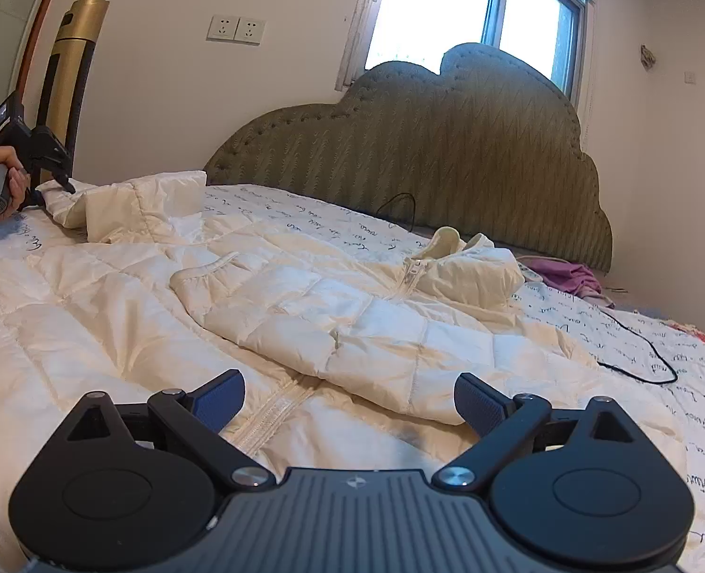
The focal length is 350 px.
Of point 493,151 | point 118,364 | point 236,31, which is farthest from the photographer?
point 493,151

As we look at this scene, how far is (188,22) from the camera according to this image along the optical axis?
772mm

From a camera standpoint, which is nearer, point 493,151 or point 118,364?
point 118,364

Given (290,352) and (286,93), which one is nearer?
(290,352)

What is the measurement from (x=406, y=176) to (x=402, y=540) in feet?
3.88

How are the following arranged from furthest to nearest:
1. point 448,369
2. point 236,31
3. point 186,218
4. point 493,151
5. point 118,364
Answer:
point 493,151 > point 236,31 > point 186,218 > point 448,369 > point 118,364

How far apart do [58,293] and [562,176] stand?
1724mm

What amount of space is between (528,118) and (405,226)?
719 millimetres

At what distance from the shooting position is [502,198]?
1281mm

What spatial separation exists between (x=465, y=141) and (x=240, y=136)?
0.77 m

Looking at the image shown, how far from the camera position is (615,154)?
1.42 meters

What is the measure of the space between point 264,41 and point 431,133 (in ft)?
2.09

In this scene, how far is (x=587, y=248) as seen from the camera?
5.104ft

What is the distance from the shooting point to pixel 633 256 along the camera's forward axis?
154.7 centimetres

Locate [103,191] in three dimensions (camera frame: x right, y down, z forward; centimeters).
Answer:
(-24.3, -9.3, 26.9)

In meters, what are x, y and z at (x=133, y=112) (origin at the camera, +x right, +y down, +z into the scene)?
(-0.681, -0.543, 0.833)

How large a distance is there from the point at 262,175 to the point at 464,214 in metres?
0.74

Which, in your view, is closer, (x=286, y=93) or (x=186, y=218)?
(x=186, y=218)

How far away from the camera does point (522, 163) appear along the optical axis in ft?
4.09

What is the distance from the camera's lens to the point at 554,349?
28.1 cm

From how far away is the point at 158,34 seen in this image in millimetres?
754

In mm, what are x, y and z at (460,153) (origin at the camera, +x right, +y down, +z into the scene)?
(386, -478, 1155)

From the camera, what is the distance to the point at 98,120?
79.4 centimetres
